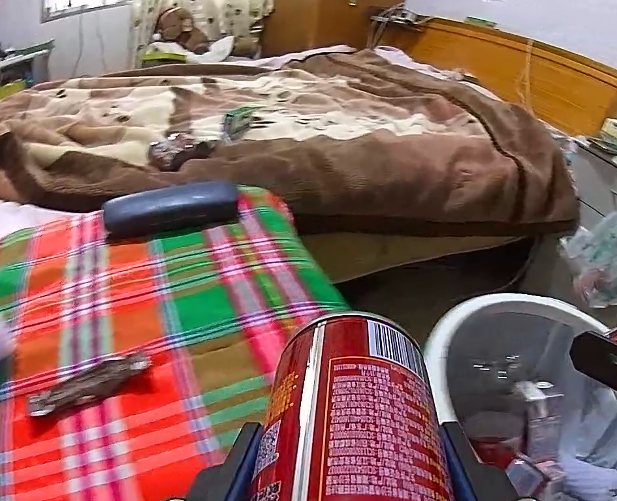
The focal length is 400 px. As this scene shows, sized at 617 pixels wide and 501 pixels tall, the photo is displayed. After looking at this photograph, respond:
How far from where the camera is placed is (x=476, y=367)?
0.312m

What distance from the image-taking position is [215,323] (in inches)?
10.97

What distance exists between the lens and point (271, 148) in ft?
2.495

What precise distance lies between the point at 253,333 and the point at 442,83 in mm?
1321

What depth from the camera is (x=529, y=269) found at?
42.18 inches

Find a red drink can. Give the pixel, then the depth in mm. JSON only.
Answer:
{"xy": [359, 457], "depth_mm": 77}

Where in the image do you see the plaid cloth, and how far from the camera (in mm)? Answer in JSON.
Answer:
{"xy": [52, 327], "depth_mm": 264}

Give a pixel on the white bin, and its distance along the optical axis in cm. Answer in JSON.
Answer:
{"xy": [496, 310], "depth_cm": 32.0}

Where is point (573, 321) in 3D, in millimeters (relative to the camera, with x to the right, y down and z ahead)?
(249, 57, 315)

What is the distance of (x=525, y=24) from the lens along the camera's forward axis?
51.92 inches

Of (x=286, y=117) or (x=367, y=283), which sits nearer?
(x=286, y=117)

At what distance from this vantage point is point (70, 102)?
3.271ft

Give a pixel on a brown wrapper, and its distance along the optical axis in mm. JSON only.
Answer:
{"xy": [88, 389], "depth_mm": 213}

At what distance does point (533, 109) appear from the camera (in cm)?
127.6

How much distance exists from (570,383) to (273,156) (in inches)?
22.51

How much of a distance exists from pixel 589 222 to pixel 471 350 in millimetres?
824

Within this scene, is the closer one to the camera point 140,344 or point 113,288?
point 140,344

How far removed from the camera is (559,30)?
3.893 ft

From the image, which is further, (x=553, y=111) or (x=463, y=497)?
(x=553, y=111)

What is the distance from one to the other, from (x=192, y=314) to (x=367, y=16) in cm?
215.3

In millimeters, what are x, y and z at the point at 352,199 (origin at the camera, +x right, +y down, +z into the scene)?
(75, -91, 699)
